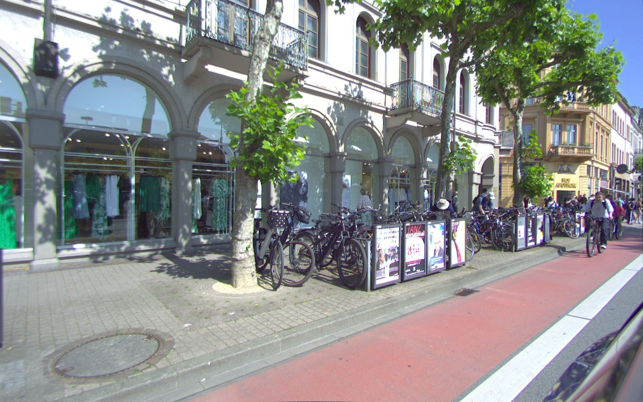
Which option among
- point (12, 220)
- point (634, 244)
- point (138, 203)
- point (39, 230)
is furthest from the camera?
point (634, 244)

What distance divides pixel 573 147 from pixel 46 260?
4015cm

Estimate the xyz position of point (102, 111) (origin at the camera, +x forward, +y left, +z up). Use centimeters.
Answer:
(708, 457, 176)

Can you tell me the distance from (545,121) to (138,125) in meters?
37.4

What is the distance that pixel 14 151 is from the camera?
22.2ft

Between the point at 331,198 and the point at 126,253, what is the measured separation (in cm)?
613

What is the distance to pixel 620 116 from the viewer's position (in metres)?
44.3

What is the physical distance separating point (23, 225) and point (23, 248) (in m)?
0.45

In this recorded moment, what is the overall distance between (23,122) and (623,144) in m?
63.5

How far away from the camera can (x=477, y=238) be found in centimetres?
934

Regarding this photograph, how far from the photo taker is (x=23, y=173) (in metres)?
6.65

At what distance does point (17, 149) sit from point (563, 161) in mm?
40980

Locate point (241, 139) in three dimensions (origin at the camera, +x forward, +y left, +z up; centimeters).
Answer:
(478, 109, 80)

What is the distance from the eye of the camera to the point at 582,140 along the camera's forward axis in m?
33.7

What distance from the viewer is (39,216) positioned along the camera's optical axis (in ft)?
19.7

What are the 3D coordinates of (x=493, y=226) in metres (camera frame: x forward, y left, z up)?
(9.17, -4.87, -0.79)

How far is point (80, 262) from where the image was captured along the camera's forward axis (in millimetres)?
6495

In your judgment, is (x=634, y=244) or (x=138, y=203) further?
(x=634, y=244)

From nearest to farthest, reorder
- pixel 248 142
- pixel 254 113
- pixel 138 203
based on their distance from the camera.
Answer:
pixel 248 142, pixel 254 113, pixel 138 203

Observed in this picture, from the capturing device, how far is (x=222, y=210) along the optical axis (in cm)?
1154

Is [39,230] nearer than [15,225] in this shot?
Yes

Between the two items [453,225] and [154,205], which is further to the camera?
[154,205]

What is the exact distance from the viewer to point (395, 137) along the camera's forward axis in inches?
505
